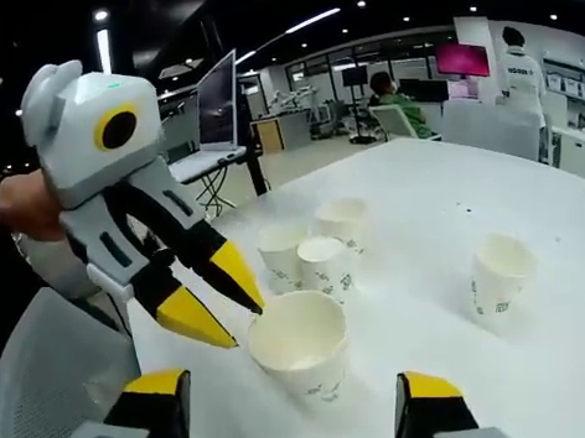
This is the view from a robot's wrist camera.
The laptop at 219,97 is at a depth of 61 centimeters.
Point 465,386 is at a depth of 16 centimeters.
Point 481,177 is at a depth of 57 centimeters.
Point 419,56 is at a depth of 379 centimeters.
